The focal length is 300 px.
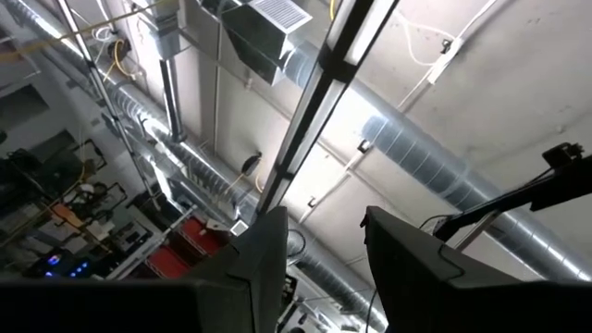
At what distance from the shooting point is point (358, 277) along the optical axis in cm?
470.3

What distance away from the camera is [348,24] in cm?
129.9

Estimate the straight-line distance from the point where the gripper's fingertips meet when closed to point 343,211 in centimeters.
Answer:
386.9

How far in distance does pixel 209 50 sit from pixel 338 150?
6.079 ft

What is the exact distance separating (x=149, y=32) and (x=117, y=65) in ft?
6.15

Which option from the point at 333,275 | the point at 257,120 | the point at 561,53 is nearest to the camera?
the point at 561,53

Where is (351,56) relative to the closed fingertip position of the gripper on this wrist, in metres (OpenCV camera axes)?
(0.246, -0.558, 1.323)

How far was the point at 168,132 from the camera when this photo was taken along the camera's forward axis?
476.3 cm

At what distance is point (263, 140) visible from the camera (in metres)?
3.90

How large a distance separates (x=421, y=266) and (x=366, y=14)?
136.1 cm

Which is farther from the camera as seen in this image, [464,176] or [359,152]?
[359,152]

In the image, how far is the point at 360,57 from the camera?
144.9 cm

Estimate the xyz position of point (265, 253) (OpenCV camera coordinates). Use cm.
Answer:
(-0.8, 2.0, 7.3)

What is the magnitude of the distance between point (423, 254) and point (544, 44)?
216.7 cm

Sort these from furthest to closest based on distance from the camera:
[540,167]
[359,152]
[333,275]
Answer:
[333,275] > [359,152] > [540,167]

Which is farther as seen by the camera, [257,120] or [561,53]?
[257,120]

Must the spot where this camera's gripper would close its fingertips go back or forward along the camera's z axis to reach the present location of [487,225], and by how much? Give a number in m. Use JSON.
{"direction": "forward", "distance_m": 0.750}

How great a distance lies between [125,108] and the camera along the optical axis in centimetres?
501.6

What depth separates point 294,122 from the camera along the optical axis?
2.05 m

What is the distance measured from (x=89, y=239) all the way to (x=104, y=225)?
298mm

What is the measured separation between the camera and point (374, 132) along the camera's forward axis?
7.344 ft

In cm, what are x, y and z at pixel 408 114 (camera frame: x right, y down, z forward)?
(88.1, -44.3, 240.1)

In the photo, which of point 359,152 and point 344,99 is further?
point 359,152

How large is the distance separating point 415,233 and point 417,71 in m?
2.30

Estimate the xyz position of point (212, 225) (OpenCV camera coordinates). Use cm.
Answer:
(-73.7, 47.7, 256.2)

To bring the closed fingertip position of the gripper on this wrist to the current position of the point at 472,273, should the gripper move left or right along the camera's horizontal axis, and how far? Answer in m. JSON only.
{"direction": "right", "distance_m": 0.025}

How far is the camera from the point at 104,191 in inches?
194.50
